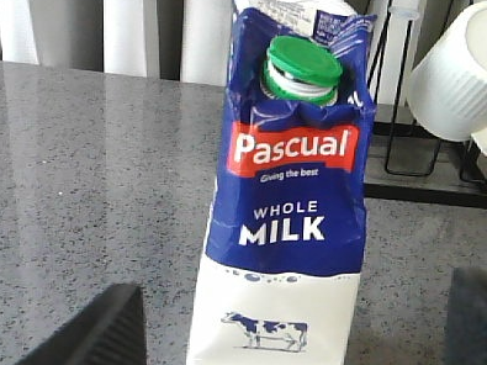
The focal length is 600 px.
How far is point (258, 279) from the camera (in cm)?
24.9
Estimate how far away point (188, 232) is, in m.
0.440
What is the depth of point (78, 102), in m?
0.594
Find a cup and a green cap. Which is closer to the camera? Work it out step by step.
Cup: at (485, 65), depth: about 43.7 cm
Green cap: at (295, 56), depth: about 22.8 cm
Depths: 22.8 < 43.7
Closer: green cap
